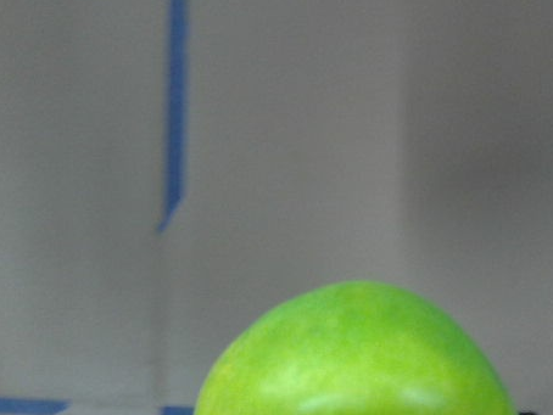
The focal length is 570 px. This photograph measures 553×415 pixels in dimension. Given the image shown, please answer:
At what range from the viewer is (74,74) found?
28.9 centimetres

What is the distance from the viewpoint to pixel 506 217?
27.6 cm

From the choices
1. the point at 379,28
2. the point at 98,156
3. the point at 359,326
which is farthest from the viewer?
the point at 98,156

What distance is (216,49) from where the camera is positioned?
0.919 feet

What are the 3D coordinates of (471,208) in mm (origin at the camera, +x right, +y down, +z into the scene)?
(97, 1, 277)

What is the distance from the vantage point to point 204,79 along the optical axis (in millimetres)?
283

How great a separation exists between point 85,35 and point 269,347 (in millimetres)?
204

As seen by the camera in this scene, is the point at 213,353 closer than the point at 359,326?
No

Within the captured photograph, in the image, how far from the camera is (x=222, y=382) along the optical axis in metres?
0.15

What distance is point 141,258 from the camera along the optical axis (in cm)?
30.0

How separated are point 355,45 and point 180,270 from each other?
0.470 ft

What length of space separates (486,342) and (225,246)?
0.473 ft

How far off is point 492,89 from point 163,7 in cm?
16.3

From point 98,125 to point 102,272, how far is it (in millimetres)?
76

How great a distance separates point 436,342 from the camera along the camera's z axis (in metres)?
0.15

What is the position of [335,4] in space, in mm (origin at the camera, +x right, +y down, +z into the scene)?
(28, -96, 271)

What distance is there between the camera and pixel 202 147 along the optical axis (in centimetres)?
28.8

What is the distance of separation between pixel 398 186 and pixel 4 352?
0.758 ft

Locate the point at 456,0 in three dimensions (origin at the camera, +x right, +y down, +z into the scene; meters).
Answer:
(0.084, -0.097, 0.265)

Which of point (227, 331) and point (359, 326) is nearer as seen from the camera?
point (359, 326)

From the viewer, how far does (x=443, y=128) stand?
273mm

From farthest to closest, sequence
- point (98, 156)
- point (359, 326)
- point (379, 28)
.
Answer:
point (98, 156), point (379, 28), point (359, 326)

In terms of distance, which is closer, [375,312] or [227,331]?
[375,312]
